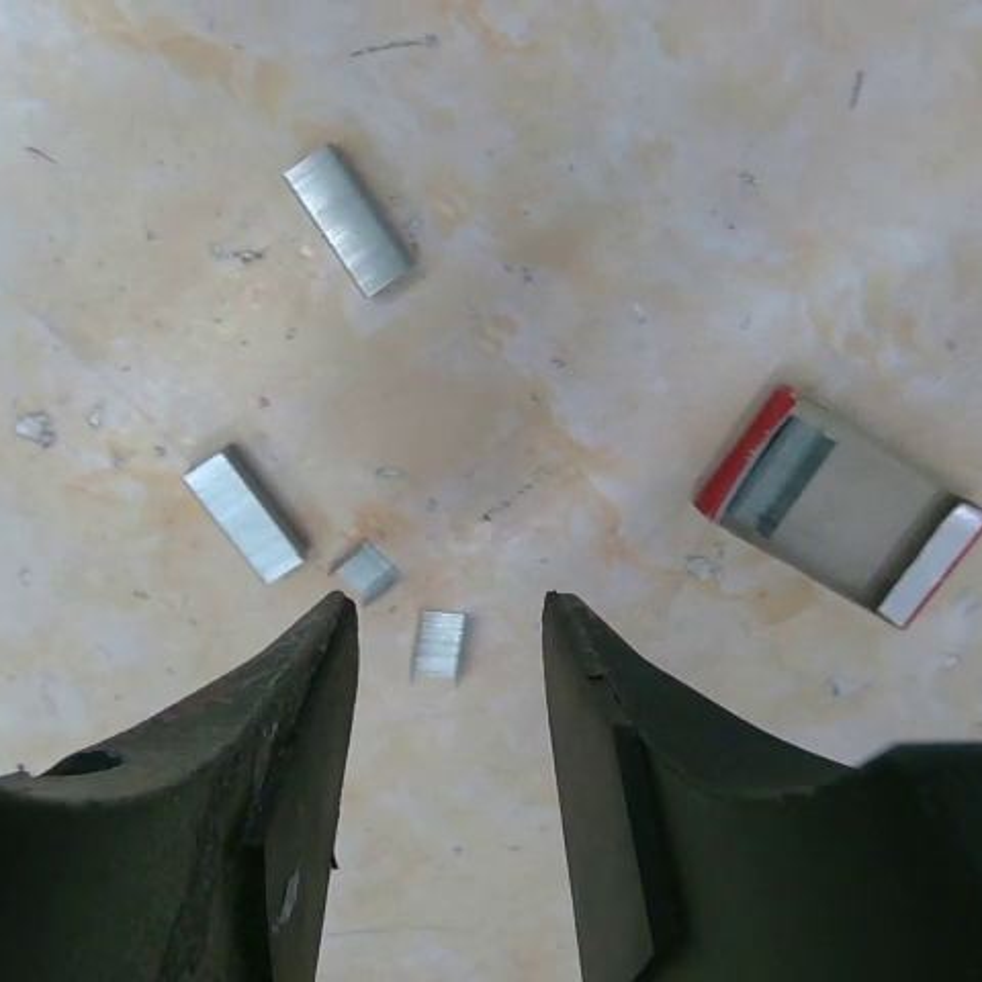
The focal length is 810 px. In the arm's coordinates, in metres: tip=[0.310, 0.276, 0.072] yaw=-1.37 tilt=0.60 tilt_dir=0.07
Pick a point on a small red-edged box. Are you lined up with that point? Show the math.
Small red-edged box: at (805, 489)
Where the gripper would land, going straight down: (436, 515)
Gap right in the image ≈ 0.093 m
Gap up in the image ≈ 0.007 m
Image right, in the arm's axes = (cos(yaw), sin(yaw)) = (cos(-1.37), sin(-1.37)) = (0.199, -0.980)
Image up, in the arm's axes = (-sin(yaw), cos(yaw)) = (0.980, 0.199)
Move = gap right * image right + gap up * image up = 0.093 * (0.199, -0.980) + 0.007 * (0.980, 0.199) = (0.025, -0.090) m
Target = tip + move = (0.310, 0.276) + (0.025, -0.090) = (0.335, 0.186) m
Length of the move = sqrt(0.025^2 + (-0.090)^2) = 0.093 m
Lined up (within 0.02 m)? 0.093 >= 0.02, so no
